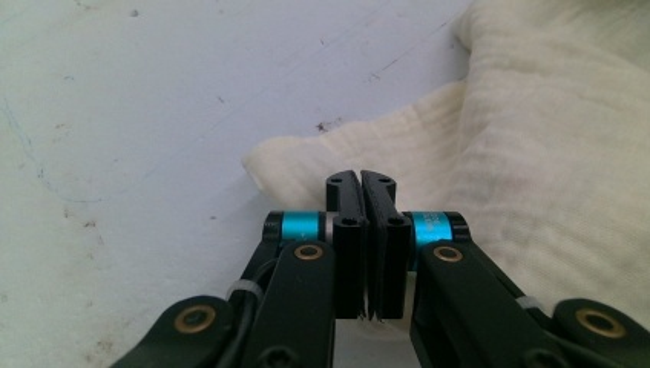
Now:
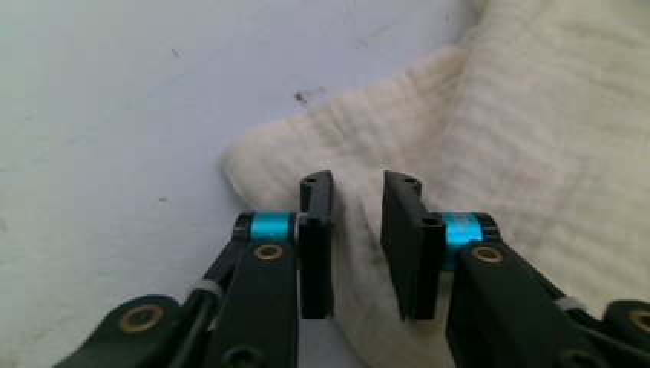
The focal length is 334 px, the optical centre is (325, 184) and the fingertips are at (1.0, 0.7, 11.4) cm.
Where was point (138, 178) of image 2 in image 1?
[195, 201]
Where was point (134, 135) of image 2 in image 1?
[191, 168]
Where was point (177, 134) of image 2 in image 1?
[223, 164]
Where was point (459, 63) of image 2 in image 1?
[460, 98]
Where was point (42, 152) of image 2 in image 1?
[125, 185]
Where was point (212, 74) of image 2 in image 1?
[250, 114]
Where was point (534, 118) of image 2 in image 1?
[525, 133]
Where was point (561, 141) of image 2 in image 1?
[552, 153]
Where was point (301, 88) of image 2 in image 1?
[322, 119]
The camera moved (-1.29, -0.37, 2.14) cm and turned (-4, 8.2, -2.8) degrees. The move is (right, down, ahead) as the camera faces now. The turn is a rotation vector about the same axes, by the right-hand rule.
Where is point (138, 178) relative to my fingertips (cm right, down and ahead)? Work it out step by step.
In image 1: (195, 201)
Lens distortion: small
Corrected for the turn = (195, 201) rotated by (4, -8.2, 2.8) degrees = (136, 170)
Shift in y = 170 - 178 = -8 px, too small to triangulate
Estimated depth: about 12.0 cm
Right of the camera = (x - centre x) * depth / focal length = (138 - 325) * 12.0 / 334 = -6.7 cm
Down from the camera = (y - centre y) * depth / focal length = (178 - 184) * 12.0 / 334 = -0.2 cm
Offset = (right, down, depth) - fingertips = (-6.7, -0.2, 12.0) - (1.0, 0.7, 11.4) = (-7.7, -0.9, 0.6) cm
If I closed now, would that point be between the fingertips? no
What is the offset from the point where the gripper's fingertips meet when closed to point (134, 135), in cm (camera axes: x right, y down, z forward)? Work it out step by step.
In image 1: (191, 168)
Lens distortion: small
Corrected for the turn = (191, 168) rotated by (4, -8.2, 2.8) degrees = (132, 134)
Shift in x = 132 - 134 = -2 px, too small to triangulate
Estimated depth: about 12.6 cm
Right of the camera = (x - centre x) * depth / focal length = (134 - 325) * 12.6 / 334 = -7.2 cm
Down from the camera = (y - centre y) * depth / focal length = (135 - 184) * 12.6 / 334 = -1.8 cm
Offset = (right, down, depth) - fingertips = (-7.2, -1.8, 12.6) - (1.0, 0.7, 11.4) = (-8.2, -2.5, 1.2) cm
If I closed now, would that point be between the fingertips? no
